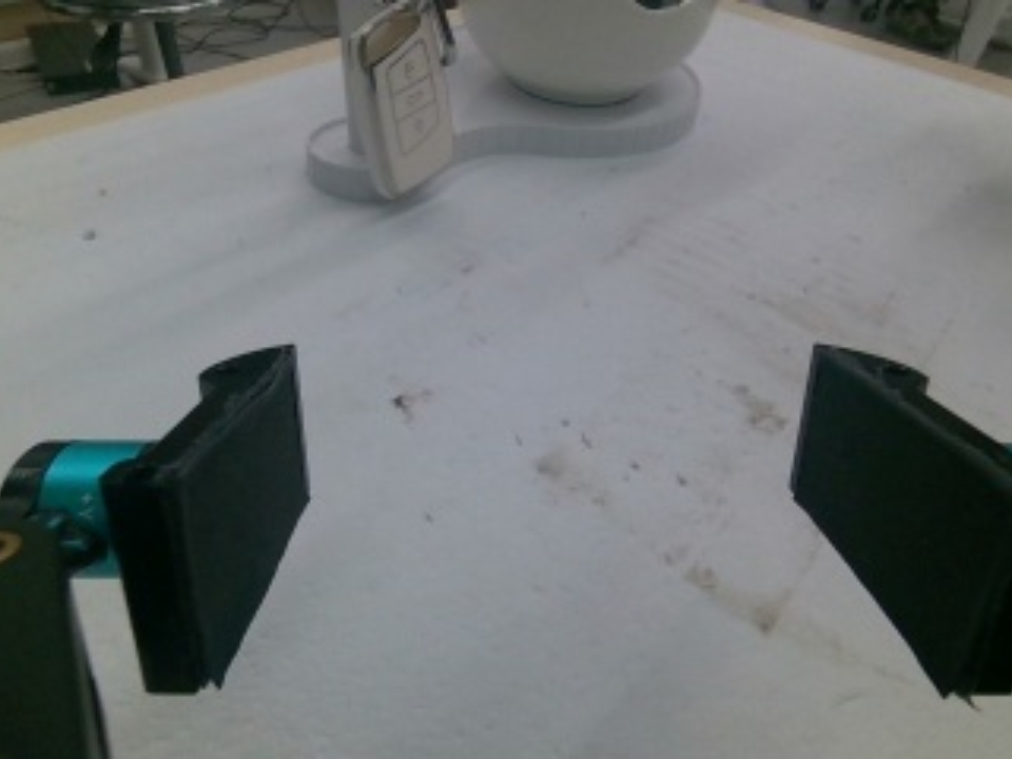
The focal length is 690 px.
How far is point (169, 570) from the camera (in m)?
0.07
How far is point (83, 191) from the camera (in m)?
0.30
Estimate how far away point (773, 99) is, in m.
0.44
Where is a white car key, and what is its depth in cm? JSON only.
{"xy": [400, 49], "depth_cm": 26.9}
